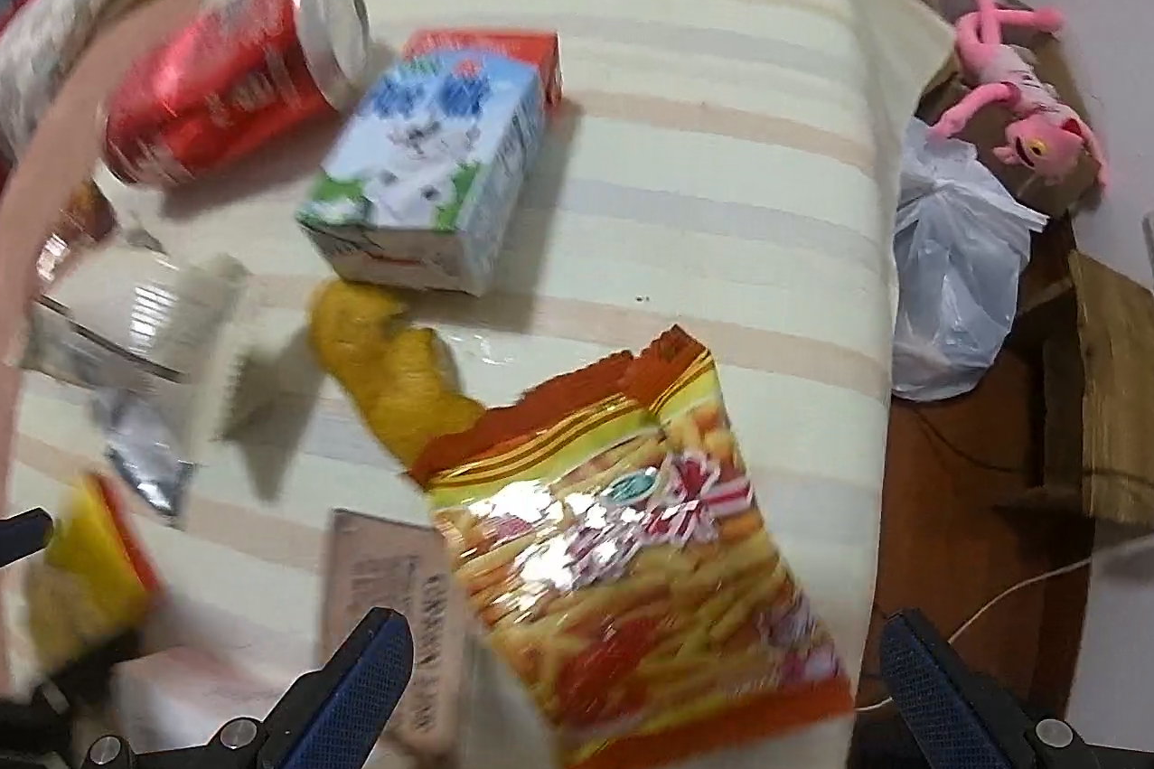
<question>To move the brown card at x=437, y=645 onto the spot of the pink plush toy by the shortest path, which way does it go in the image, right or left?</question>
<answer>right</answer>
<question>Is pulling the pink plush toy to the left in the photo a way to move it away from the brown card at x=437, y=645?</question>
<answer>no</answer>
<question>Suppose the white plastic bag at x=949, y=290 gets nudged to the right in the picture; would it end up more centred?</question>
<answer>no</answer>
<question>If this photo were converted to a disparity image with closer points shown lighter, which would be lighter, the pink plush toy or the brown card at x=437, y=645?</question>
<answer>the brown card</answer>
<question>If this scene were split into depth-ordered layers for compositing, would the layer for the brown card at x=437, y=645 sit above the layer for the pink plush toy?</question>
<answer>yes</answer>
